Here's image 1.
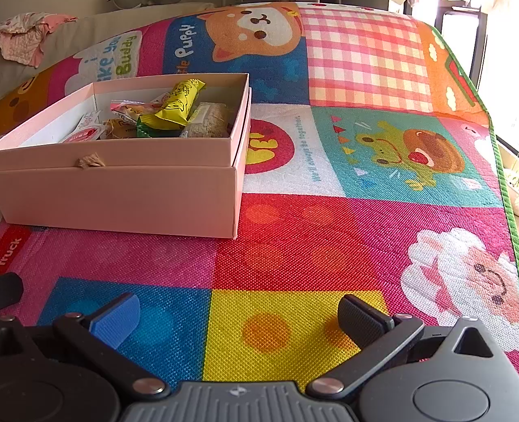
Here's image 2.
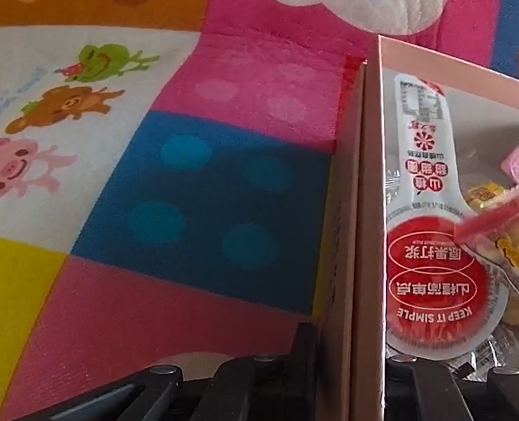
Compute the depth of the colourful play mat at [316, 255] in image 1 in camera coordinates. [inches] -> 7.5
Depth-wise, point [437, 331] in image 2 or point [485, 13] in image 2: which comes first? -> point [437, 331] in image 2
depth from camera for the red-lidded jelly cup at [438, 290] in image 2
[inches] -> 6.1
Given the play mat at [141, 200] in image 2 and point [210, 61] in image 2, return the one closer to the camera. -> play mat at [141, 200] in image 2
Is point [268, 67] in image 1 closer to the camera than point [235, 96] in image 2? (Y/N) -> N.
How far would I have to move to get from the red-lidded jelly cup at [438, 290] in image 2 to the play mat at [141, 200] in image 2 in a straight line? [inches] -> 5.0
